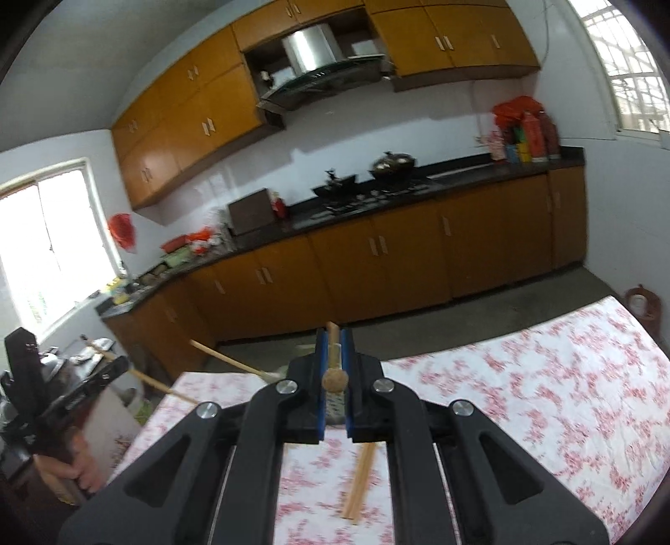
The z-distance from the camera to the floral tablecloth seen at (524, 398) is 1.0 feet.
Between point (475, 263) and point (374, 130), the lens is nearest to point (475, 263).
The actual distance between point (385, 143) and point (369, 164) is close to 0.7 feet.
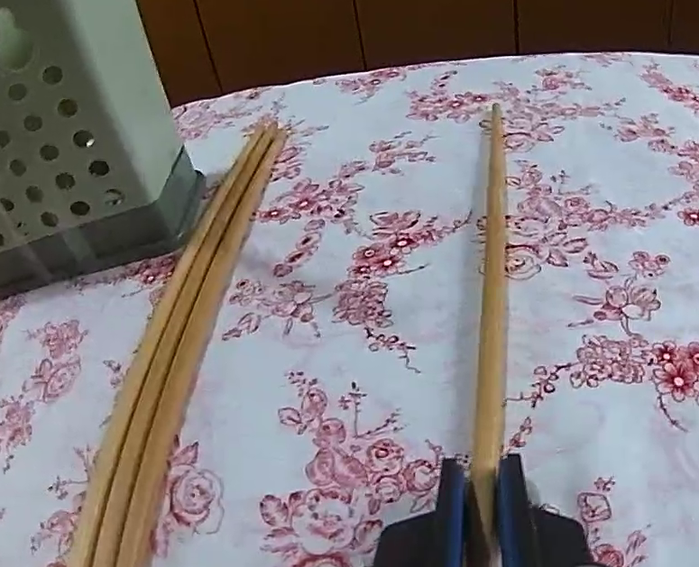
The z-distance from the camera to the perforated utensil holder seen at (22, 132) is 0.6 feet.
Between point (322, 506) and the chopsticks seen at (489, 293), the lens is nearest to point (322, 506).
The actual distance between the perforated utensil holder seen at (22, 132) and the chopsticks seen at (489, 293) is close to 0.6 feet.
